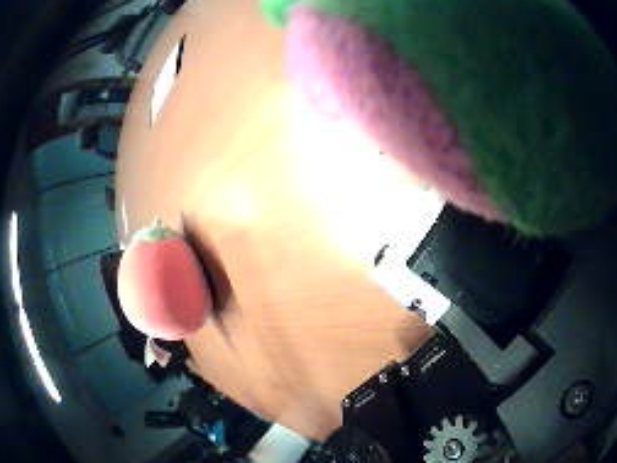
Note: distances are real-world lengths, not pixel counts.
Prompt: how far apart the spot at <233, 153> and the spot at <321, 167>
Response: roughly 3.2 in

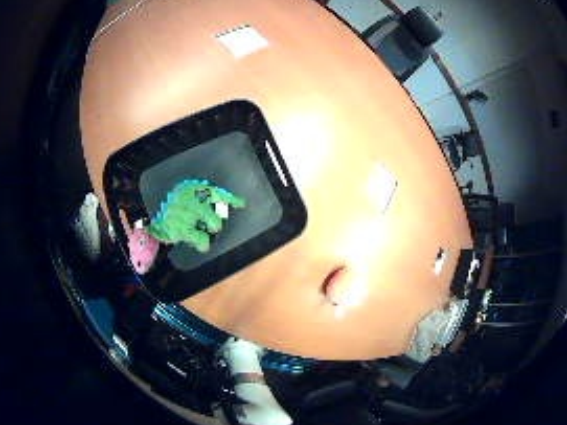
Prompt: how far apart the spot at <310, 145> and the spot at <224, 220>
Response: roughly 12.7 in

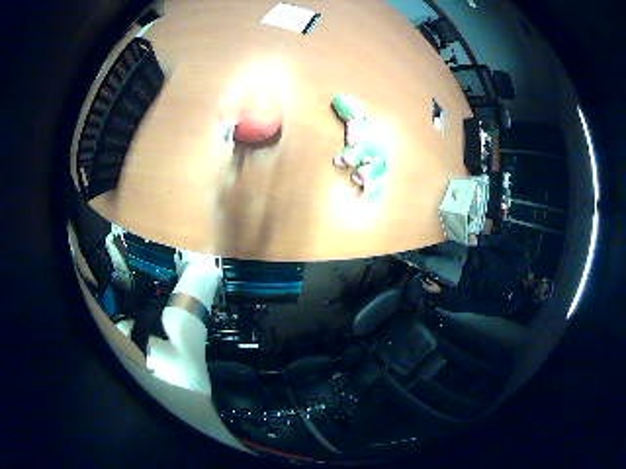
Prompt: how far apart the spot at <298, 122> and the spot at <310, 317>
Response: roughly 71.3 in

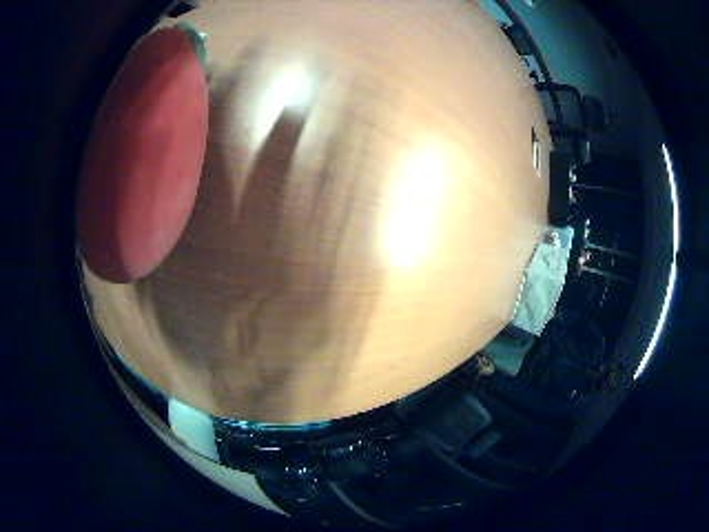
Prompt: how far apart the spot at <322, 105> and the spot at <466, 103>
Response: roughly 7.5 in

